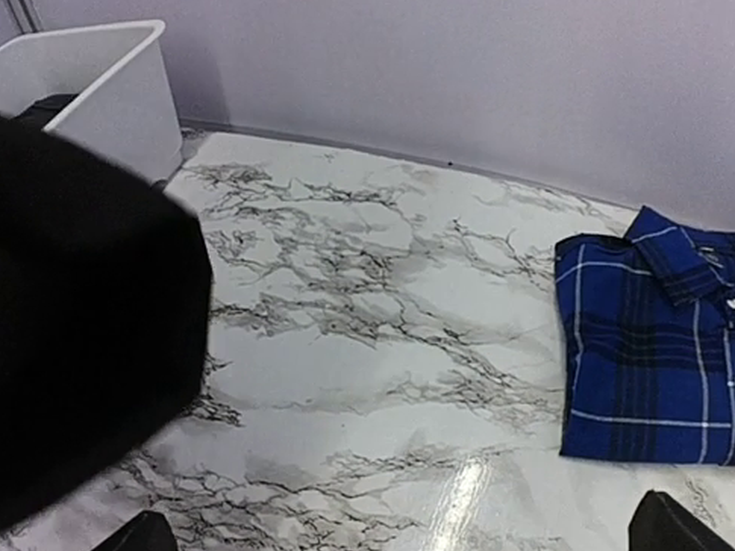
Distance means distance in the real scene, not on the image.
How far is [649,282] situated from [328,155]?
358 mm

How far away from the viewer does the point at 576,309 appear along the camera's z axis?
361 mm

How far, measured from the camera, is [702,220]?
45.4 centimetres

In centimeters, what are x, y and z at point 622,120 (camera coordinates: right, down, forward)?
(23.0, -14.2, 42.2)

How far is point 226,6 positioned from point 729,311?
1.848ft

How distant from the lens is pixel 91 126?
430 mm

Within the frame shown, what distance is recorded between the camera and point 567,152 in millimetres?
475

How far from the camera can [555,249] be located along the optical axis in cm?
43.1

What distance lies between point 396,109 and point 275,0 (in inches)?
6.72

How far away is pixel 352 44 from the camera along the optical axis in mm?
484

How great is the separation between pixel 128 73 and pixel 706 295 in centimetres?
55.2

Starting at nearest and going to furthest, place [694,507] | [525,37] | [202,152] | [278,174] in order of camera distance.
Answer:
[694,507] < [525,37] < [278,174] < [202,152]

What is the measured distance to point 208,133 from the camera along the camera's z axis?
62.7cm

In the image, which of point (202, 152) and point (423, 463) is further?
point (202, 152)

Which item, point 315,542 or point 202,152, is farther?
point 202,152

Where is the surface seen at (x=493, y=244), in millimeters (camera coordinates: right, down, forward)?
(113, -28, 462)

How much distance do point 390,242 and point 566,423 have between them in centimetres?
22.5

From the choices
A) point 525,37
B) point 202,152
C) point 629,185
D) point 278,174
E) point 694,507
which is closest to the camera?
point 694,507

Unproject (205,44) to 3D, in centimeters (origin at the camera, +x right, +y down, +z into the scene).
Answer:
(-19.2, -27.1, 55.5)

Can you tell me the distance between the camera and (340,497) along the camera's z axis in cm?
33.6

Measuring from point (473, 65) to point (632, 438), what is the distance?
34.3 centimetres

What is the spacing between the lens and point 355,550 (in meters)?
0.31

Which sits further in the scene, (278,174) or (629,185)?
(278,174)
